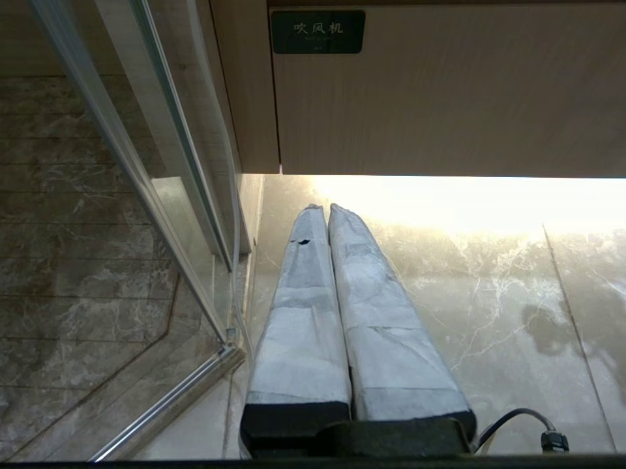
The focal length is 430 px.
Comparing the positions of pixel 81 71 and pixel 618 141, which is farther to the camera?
pixel 618 141

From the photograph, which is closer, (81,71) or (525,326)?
(81,71)

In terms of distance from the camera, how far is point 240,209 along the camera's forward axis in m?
0.62

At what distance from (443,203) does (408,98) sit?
13.67 inches

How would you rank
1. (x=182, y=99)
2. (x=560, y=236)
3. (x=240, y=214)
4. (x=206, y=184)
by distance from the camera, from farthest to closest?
(x=560, y=236), (x=240, y=214), (x=206, y=184), (x=182, y=99)

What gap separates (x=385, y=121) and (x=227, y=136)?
0.651 ft

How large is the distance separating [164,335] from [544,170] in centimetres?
61.6

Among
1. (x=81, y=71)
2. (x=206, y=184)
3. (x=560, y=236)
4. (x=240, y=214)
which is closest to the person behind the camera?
(x=81, y=71)

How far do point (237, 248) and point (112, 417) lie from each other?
30.4 cm

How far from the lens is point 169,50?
386 mm

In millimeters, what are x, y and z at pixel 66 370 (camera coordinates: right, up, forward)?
(-375, -207, 613)

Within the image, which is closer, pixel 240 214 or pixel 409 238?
pixel 240 214

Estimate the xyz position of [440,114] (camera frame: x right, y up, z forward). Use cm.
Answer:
(15.6, 14.8, 53.2)

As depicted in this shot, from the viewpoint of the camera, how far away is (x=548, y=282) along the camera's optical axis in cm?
72.6

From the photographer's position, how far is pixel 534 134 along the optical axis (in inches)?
22.04

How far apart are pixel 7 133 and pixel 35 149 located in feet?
0.30

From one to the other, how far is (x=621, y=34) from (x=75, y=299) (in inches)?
31.79

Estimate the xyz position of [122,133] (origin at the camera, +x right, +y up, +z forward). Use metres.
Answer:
(-0.131, 0.069, 0.283)

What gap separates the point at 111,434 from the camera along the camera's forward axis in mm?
568

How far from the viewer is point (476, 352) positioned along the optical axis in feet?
2.17

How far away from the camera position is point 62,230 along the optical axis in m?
0.74

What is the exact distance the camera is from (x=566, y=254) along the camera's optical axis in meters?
0.76

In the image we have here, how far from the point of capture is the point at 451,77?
49.0cm
